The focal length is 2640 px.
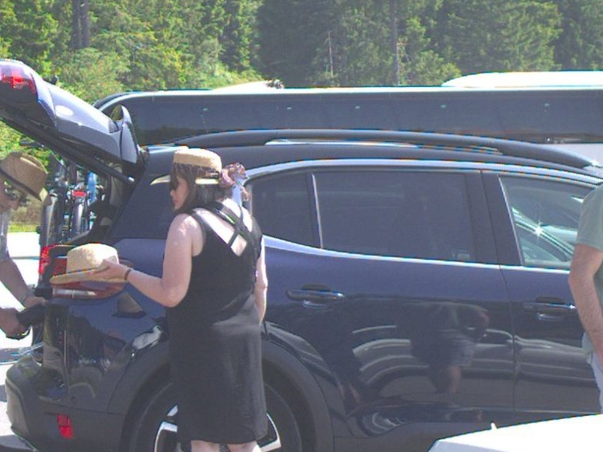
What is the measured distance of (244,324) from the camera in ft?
32.7

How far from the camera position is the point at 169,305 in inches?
390

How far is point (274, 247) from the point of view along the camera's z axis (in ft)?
32.9

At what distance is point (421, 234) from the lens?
1198 centimetres

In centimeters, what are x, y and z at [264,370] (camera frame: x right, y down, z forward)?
(-14, 54, 1001)

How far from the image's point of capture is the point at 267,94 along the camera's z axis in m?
53.6

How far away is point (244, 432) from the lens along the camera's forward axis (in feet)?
32.8

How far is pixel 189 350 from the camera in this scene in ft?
32.7

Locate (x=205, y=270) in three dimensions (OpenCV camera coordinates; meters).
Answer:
(-0.36, 0.16, 9.90)

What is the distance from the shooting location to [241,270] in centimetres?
993

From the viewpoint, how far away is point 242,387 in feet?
32.7
